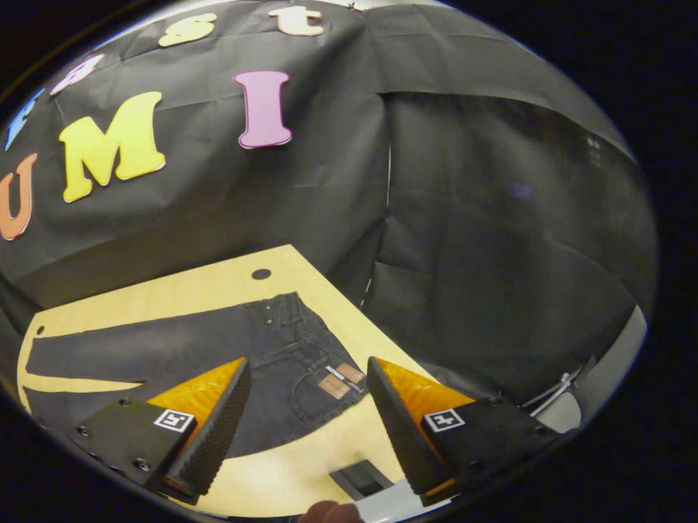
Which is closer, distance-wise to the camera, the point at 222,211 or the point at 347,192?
the point at 222,211

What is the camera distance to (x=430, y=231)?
833 mm

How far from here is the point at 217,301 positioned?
0.45m

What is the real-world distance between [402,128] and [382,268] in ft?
2.21

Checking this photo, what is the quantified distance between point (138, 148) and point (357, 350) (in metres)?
0.74

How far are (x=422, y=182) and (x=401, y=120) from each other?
282 millimetres

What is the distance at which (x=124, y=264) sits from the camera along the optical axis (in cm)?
44.9

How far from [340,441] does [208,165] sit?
719mm

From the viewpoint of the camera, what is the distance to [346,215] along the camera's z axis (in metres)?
0.83

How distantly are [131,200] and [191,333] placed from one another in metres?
0.45

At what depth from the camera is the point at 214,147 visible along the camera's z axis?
47.8 cm

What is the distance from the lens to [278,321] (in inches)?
14.77

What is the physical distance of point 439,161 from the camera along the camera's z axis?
0.69 meters

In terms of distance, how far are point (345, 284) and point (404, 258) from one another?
0.29 m

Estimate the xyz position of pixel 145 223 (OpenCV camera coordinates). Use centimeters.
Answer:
(-54.8, -12.8, 45.0)

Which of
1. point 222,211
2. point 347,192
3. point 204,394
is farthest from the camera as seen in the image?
point 347,192

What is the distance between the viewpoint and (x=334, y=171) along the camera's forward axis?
28.91 inches

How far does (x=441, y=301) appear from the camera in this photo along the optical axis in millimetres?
899

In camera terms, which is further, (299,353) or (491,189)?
(491,189)

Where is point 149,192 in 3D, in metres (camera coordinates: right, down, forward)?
(-0.514, -0.220, 0.421)

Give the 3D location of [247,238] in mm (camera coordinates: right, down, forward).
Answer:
(-309, -82, 666)

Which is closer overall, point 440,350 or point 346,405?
point 346,405

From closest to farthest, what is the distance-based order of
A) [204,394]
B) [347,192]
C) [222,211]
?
[204,394], [222,211], [347,192]
